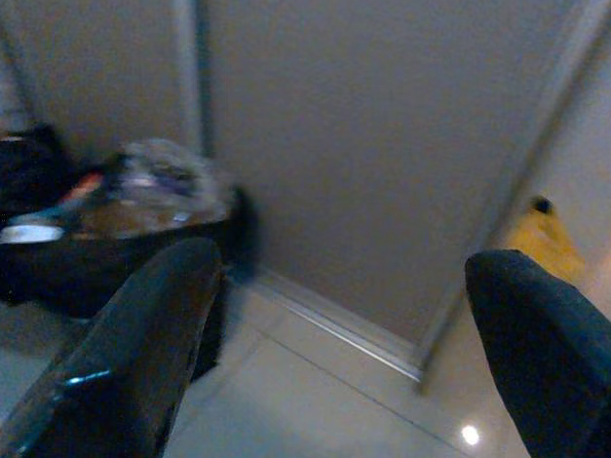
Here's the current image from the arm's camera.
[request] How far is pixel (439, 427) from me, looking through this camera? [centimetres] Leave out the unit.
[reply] 82.8
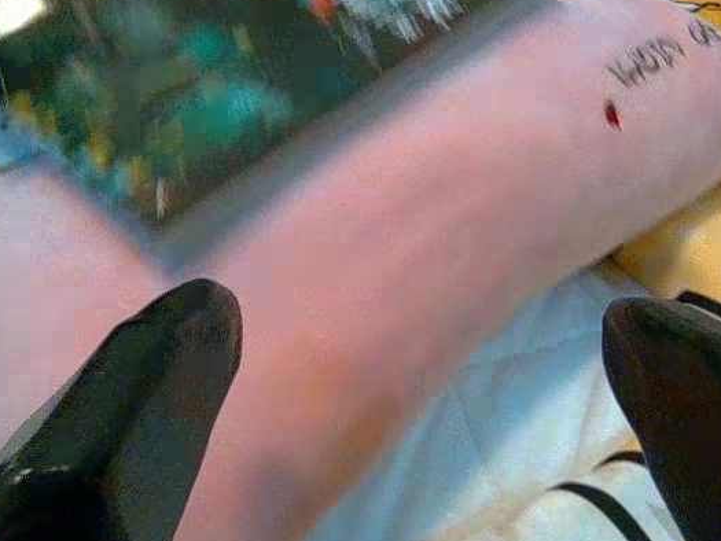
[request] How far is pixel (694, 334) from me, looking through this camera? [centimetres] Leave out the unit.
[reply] 7.6
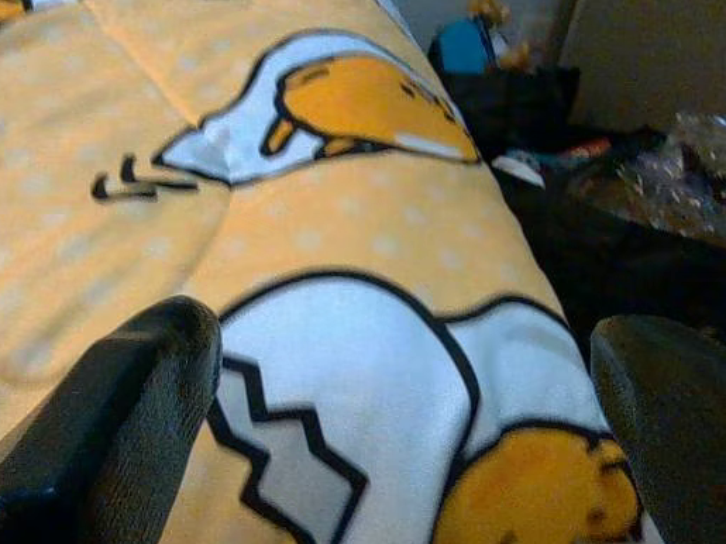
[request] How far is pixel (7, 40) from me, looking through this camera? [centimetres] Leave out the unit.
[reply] 32.8
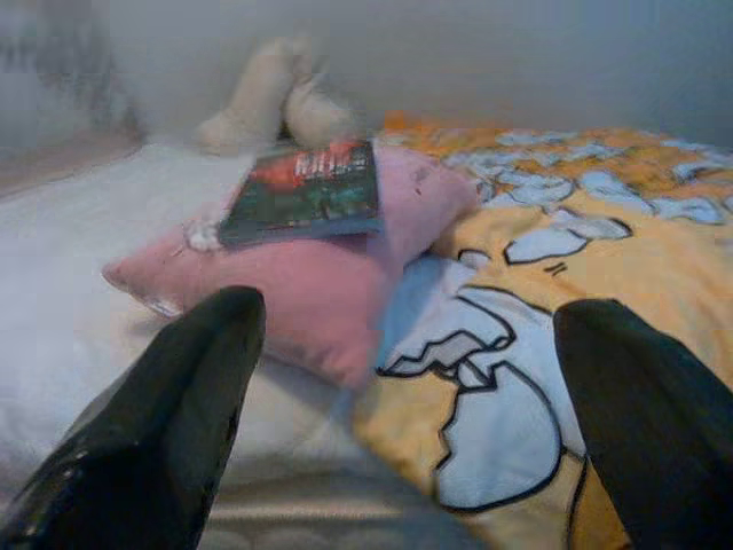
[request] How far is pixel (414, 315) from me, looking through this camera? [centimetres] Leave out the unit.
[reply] 45.8
